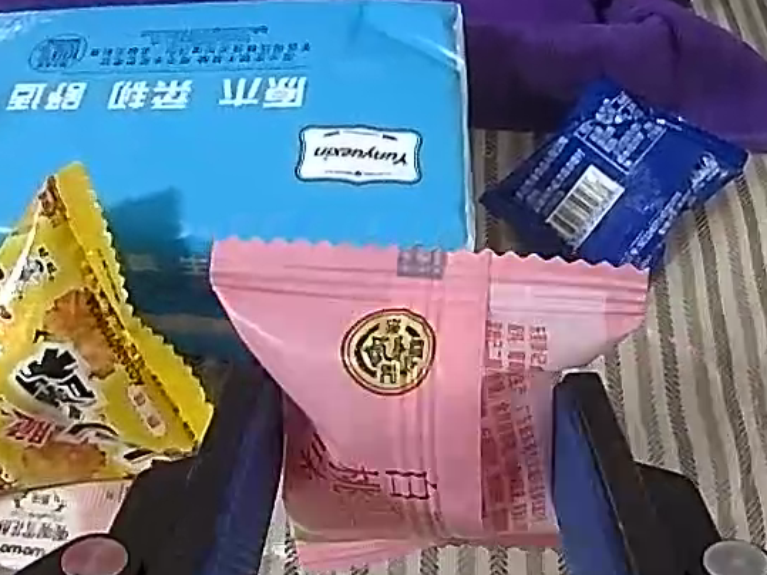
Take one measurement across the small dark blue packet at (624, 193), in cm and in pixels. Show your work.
Actual size ≈ 4.4 cm
Opposite edges: (554, 131), (669, 233)
Size in the image = √((669 - 554)² + (233 - 131)²) = 154 px
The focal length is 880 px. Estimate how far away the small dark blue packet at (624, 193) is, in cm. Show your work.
Distance = focal length · actual size / size in the image = 880 · 4.4 / 154 = 25.1 cm
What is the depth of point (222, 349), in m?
0.222
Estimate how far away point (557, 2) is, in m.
0.306
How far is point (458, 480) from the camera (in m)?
0.110
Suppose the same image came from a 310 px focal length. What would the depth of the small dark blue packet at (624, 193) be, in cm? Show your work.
Distance = focal length · actual size / size in the image = 310 · 4.4 / 154 = 8.9 cm
